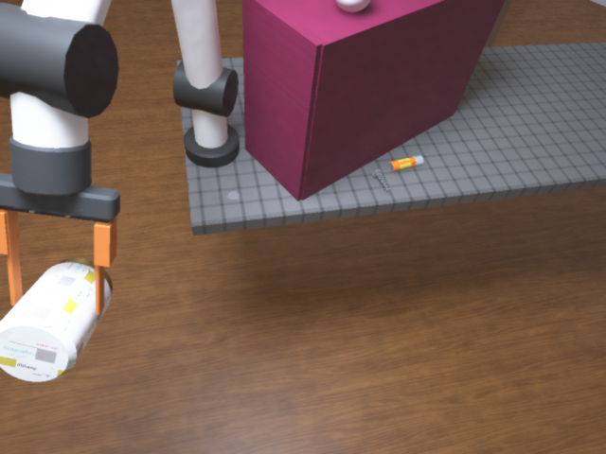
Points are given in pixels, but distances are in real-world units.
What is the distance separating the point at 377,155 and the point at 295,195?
207mm

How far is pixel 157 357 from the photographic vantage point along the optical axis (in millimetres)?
1309

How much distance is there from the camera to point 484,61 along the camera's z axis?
3.898 feet

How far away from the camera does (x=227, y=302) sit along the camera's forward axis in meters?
1.44

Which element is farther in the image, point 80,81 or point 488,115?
point 488,115

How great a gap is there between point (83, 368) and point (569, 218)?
1.84 metres

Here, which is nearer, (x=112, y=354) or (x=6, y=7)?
(x=6, y=7)

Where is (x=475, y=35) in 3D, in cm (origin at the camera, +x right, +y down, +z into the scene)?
(32.8, -36.4, 84.3)

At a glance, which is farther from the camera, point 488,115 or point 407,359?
point 407,359

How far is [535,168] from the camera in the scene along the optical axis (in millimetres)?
945

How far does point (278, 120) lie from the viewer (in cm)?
74.6

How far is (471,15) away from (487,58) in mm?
473

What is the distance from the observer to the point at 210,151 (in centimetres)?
84.0

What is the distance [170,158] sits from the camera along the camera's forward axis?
1806 mm

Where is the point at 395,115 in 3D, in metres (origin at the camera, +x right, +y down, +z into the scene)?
(0.176, -0.212, 0.847)

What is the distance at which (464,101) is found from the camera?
1.07 m

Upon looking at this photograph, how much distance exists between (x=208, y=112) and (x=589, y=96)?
971 mm
